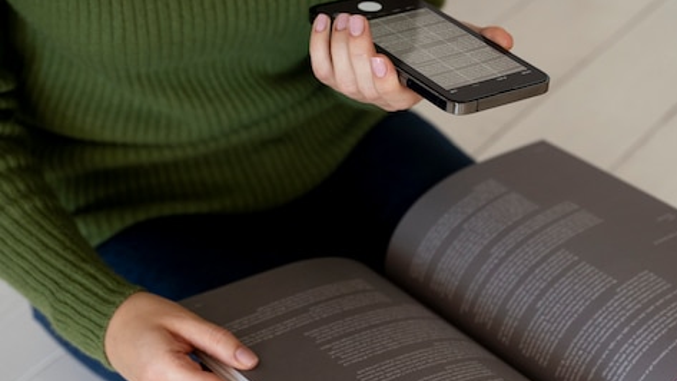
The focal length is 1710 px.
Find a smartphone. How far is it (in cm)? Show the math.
Location: (440, 53)
Edges: (319, 5), (540, 93)
Span in the image = √((540 - 319)² + (93 - 5)²) = 238 px
Real span ≈ 11.3 cm
Depth = focal length · real span / span in the image = 1710 · 11.3 / 238 = 81.2 cm
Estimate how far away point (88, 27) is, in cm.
84.7
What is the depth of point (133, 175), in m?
0.916
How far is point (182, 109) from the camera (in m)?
0.890
